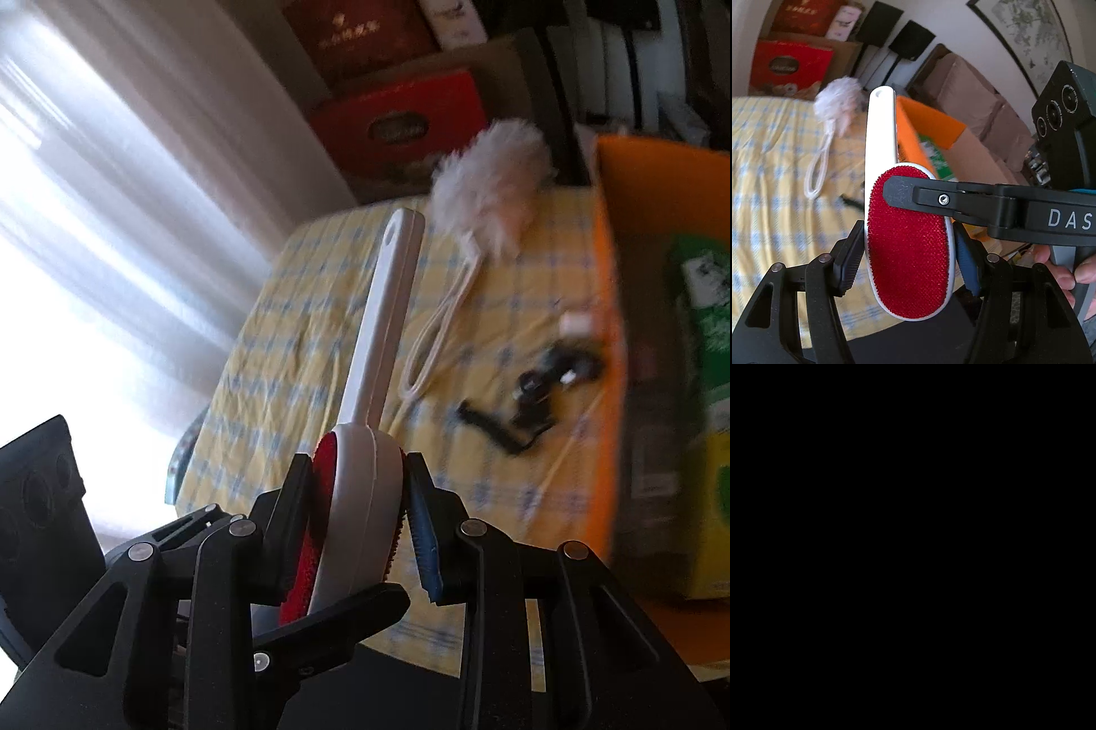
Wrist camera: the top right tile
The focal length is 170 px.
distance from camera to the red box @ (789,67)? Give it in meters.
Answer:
0.36 meters
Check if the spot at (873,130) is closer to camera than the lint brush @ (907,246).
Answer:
nope
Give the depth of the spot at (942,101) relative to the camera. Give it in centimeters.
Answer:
94 centimeters
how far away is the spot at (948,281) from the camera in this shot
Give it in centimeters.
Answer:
8 centimeters
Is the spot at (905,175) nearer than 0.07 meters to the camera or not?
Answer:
nope
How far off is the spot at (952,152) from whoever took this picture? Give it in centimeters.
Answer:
49 centimeters
